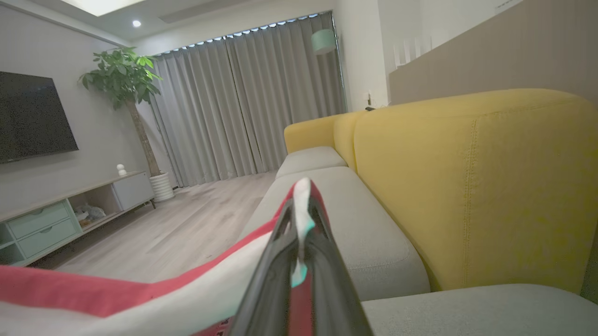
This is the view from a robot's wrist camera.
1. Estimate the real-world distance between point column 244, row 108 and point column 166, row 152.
The distance is about 1.49 m.
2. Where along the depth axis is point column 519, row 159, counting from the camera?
I'd estimate 0.40 m.
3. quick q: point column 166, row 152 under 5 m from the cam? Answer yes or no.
Yes
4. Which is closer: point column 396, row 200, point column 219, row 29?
point column 396, row 200
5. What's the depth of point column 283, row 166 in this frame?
Depth: 2.03 m.
